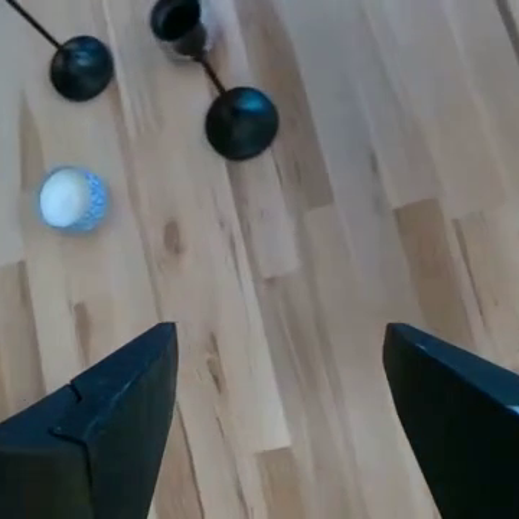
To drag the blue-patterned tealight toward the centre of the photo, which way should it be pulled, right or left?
Right.

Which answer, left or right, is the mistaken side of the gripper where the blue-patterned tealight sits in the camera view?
Right.

